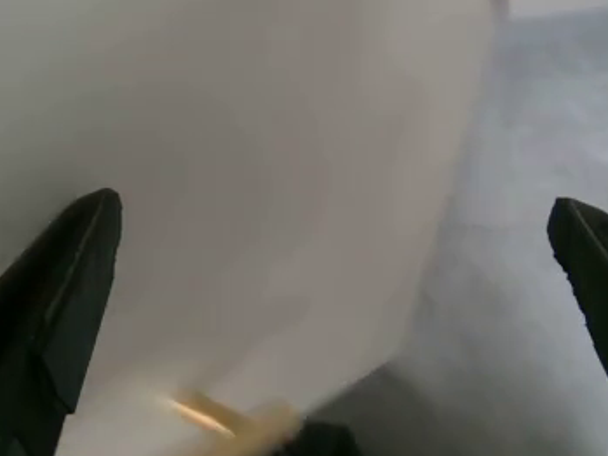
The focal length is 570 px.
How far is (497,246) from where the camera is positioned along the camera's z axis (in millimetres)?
709

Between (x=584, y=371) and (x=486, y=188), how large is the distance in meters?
0.248

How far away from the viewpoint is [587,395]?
0.665 m

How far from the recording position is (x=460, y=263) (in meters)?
0.725

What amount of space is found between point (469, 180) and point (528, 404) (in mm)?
287

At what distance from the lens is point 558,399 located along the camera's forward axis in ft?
2.212

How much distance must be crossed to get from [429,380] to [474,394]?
5.7cm

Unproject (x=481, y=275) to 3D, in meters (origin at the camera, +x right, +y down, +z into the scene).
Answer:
(0.221, 0.060, 0.714)

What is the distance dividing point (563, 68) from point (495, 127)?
112 millimetres

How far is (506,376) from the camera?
0.694 m

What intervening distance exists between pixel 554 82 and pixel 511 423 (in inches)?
16.99

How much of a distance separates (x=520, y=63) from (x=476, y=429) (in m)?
0.471

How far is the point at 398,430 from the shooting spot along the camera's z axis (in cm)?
73.9

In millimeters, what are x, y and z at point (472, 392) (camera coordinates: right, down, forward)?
(209, 204, 707)

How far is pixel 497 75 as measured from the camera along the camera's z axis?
753mm

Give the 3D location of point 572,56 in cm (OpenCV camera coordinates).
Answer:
(34.3, -22.0, 73.0)

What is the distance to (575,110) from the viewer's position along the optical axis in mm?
720

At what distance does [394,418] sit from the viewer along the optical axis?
740 mm
